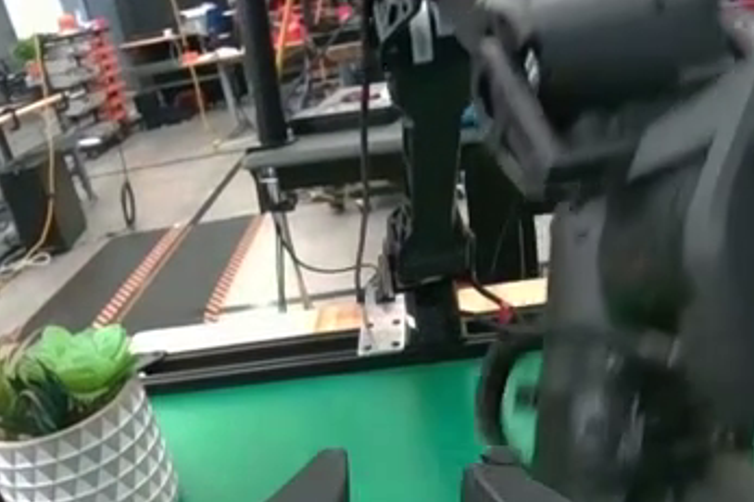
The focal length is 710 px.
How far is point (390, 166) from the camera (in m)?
1.063
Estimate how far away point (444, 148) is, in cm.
52.6
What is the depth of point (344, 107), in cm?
122.4
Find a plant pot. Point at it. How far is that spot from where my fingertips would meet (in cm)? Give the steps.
Where the fingertips would meet: at (405, 479), depth ≈ 11.0 cm
Plant pot: at (85, 479), depth ≈ 51.9 cm
Ahead = object depth − fingertip depth = 51.9 − 11.0 = 40.9 cm
Right of the fingertips ≈ -19.8 cm
Down from the fingertips ≈ 7.2 cm
Straight-line distance = √(ahead² + right² + down²) = √(40.9² + (-19.8)² + 7.2²) = 46.0 cm
